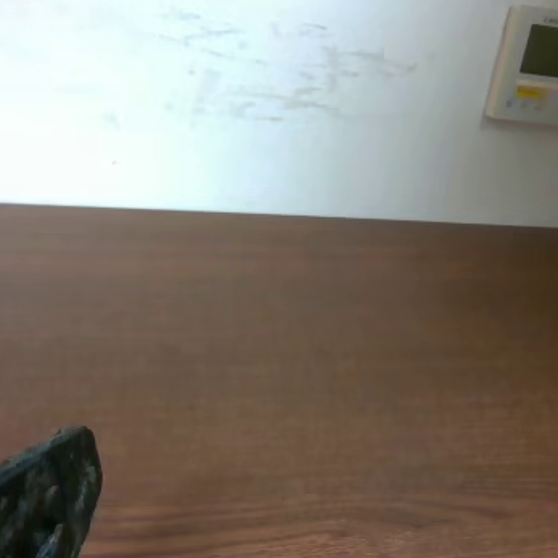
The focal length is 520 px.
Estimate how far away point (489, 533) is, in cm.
29.1
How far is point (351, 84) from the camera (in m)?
0.576
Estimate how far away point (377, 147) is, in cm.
62.0
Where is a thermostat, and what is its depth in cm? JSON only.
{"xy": [549, 65], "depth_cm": 61.7}
